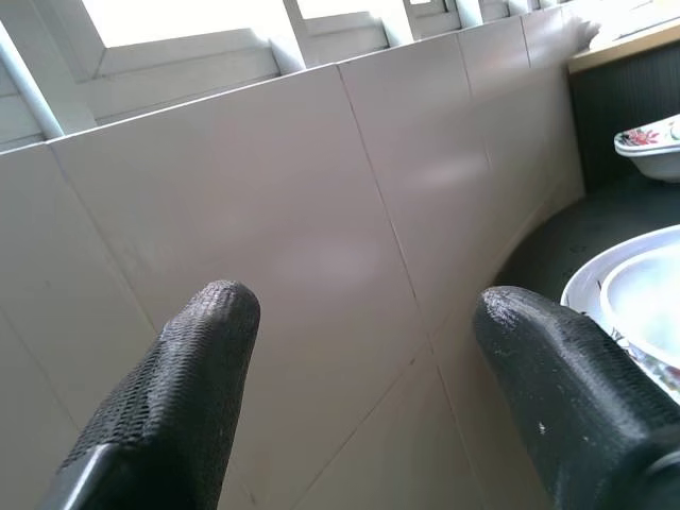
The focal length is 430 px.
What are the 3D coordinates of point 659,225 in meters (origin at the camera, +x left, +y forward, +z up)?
(-0.318, 0.431, 0.029)

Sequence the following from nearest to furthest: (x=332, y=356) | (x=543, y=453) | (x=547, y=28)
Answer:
1. (x=543, y=453)
2. (x=332, y=356)
3. (x=547, y=28)

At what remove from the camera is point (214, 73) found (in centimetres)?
31.9

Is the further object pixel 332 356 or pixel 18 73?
pixel 332 356

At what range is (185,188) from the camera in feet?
0.706

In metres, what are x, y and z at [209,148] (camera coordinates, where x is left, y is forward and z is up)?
(0.070, 0.226, 0.056)

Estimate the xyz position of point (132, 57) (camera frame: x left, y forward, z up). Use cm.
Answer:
(13.6, 27.8, 12.7)

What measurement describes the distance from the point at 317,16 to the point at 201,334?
0.426 metres

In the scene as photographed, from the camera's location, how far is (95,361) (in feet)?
0.596

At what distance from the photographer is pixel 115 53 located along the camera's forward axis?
0.886 feet

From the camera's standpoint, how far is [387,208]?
0.340 meters

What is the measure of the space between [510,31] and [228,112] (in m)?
0.463

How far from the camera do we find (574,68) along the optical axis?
70.7 cm

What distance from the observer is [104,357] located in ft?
0.604

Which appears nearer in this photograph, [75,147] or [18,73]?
[75,147]

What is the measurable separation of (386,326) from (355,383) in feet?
0.171

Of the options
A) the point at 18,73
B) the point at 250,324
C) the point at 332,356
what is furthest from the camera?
the point at 332,356

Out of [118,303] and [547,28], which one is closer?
[118,303]

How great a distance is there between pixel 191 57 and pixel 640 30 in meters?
0.727

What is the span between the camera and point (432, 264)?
1.264ft

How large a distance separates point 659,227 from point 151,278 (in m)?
0.463

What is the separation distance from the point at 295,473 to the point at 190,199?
170 millimetres

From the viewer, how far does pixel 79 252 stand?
0.180 meters
